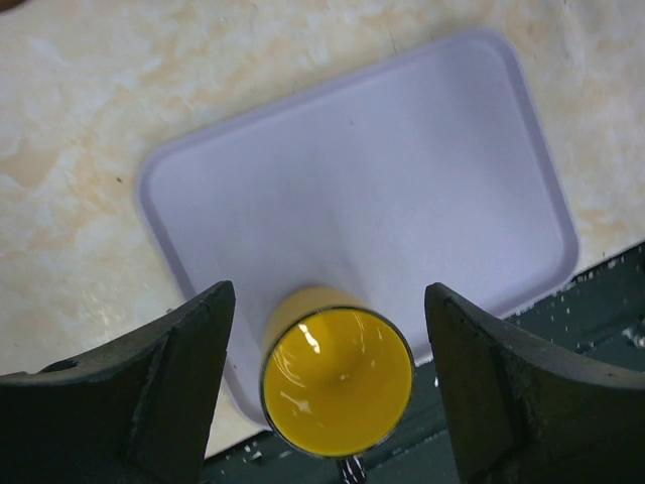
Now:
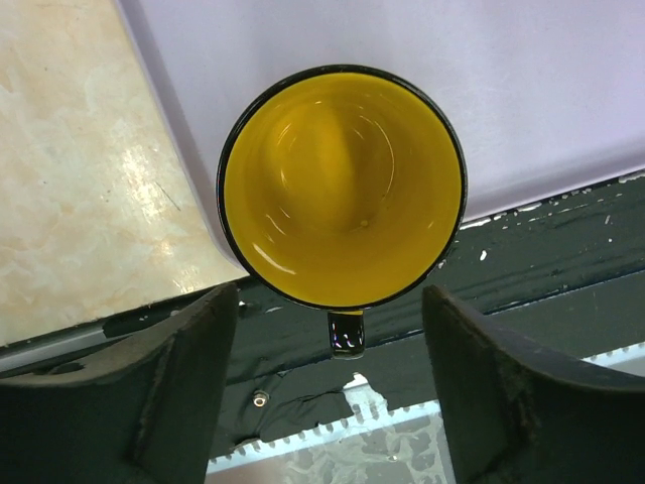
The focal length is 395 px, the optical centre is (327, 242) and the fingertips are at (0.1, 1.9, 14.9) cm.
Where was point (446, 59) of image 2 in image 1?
[385, 255]
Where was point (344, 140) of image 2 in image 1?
[327, 324]
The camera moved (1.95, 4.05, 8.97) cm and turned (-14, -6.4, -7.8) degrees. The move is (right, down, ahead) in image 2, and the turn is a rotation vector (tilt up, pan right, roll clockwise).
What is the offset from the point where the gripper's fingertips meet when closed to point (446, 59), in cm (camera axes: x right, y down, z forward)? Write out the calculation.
Same point in image 1: (385, 255)
Lens distortion: small
With the camera's turn undone = (385, 255) rotated by (14, 6.4, 7.8) degrees = (437, 168)
Parallax in y = 168 − 59 = 109 px
Pixels from centre = 168 − 242 = -74 px
Depth = (focal length × move down − pixels from centre × move ahead) ÷ parallax = (395 × 4.05 − (-74) × 8.97) ÷ 109 = (1599.75 − (-663.78)) ÷ 109 = 2263.53 ÷ 109 = 20.8 cm
Right of the camera = (x − centre x) × depth ÷ focal length = (446 − 327) × 20.8 ÷ 395 = 6.3 cm
Down from the camera = (y − centre y) × depth ÷ focal length = (59 − 242) × 20.8 ÷ 395 = -9.6 cm
From the fingertips = (right, down, depth) − fingertips = (6.3, -9.6, 20.8) − (0.1, 1.9, 14.9) = (6.2, -11.5, 5.9) cm
Would closing now pinch that exact spot? no
